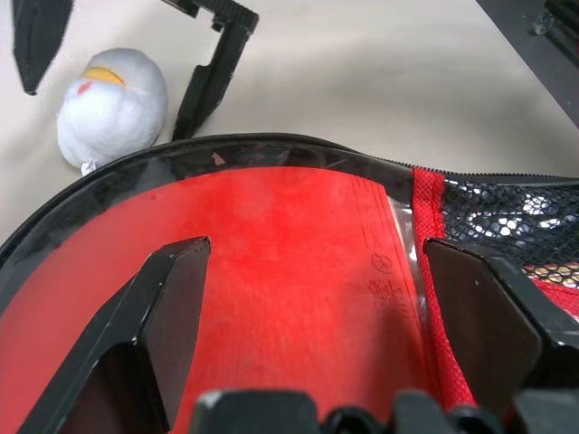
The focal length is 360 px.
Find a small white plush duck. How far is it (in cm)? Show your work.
Position in the image: (113, 112)
Edges: (58, 129), (164, 82)
Apparent size = sqrt((164 - 58)**2 + (129 - 82)**2) = 116 px
Actual size ~ 5.7 cm
Distance from the camera = focal length * actual size / apparent size = 360 * 5.7 / 116 = 17.7 cm
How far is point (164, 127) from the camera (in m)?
0.201
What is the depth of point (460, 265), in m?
0.084
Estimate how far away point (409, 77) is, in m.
0.220
